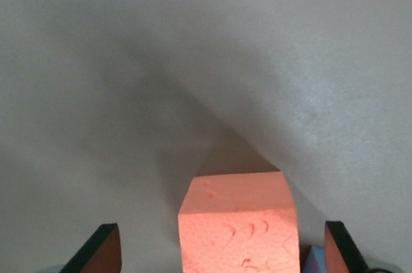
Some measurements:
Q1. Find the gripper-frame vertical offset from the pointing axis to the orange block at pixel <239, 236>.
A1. 0.006 metres down.

